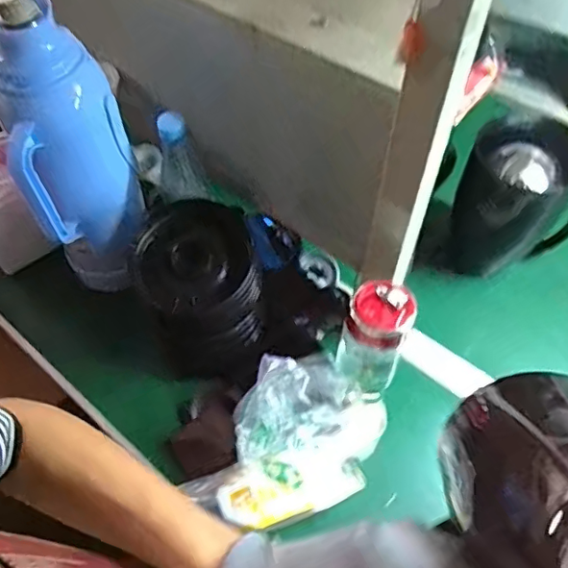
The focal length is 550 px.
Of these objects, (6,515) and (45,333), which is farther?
(45,333)

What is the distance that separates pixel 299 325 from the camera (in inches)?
28.23

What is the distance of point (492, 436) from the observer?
0.400 m

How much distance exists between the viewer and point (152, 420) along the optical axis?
692 mm

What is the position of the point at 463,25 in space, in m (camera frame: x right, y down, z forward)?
(0.121, -0.174, 0.422)

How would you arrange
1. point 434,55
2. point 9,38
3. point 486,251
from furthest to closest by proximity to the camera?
point 486,251, point 9,38, point 434,55

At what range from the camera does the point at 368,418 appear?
1.966 ft

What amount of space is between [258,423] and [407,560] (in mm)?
282

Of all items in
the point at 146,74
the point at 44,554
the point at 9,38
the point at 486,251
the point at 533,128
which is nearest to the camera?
the point at 9,38

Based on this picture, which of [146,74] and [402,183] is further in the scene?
[146,74]

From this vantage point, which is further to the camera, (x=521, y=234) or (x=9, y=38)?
(x=521, y=234)

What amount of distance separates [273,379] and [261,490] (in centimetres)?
12.5

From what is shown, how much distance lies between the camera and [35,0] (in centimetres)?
54.6

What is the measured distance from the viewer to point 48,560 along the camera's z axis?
610 mm

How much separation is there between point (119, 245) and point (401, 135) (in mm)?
388

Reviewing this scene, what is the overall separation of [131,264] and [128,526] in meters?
0.465

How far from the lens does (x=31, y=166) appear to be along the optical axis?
58.3 centimetres

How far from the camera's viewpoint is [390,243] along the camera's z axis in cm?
59.9

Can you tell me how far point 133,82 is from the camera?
2.930ft

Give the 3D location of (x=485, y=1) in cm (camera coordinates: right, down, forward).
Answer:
(13.4, -18.7, 41.8)

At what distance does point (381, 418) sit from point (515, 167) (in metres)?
0.355

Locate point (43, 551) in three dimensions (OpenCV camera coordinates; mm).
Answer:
(-299, 332, 619)

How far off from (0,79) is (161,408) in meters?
0.415
